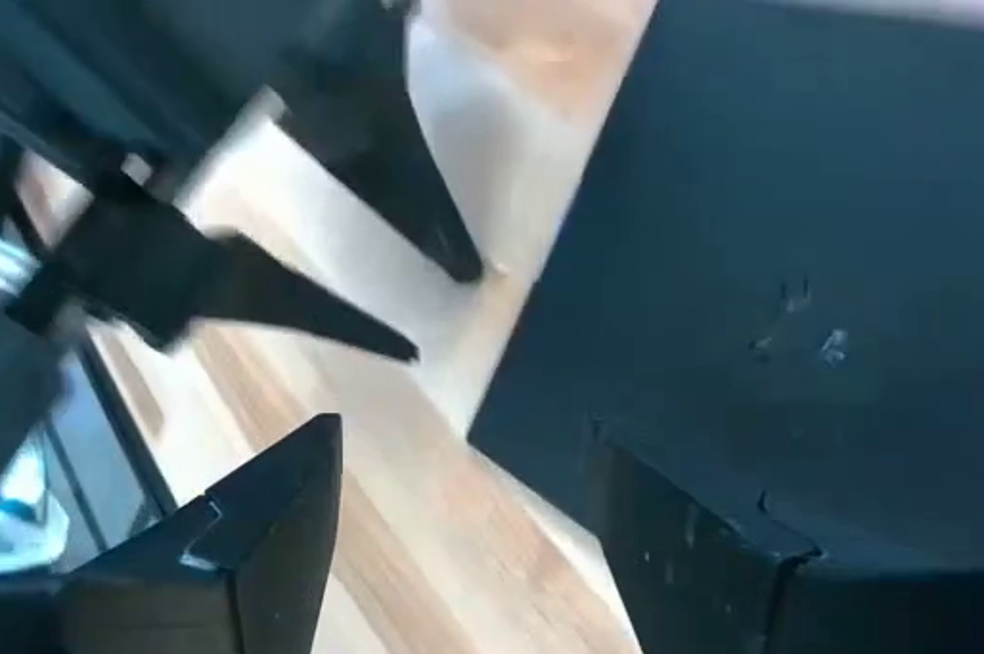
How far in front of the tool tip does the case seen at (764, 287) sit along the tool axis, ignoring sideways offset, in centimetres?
3.8 centimetres
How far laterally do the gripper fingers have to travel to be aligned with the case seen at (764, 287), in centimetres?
6.7 centimetres to the right
